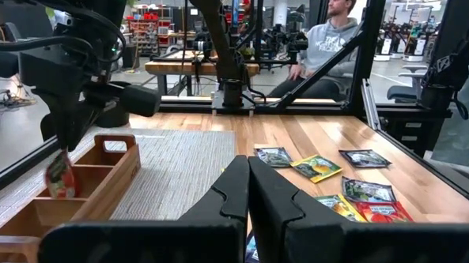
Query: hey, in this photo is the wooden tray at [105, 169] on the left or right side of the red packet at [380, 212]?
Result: left
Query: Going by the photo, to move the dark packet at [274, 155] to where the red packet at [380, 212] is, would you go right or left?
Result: right
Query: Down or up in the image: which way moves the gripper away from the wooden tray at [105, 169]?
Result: up
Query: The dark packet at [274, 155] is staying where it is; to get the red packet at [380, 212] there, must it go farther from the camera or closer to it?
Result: farther
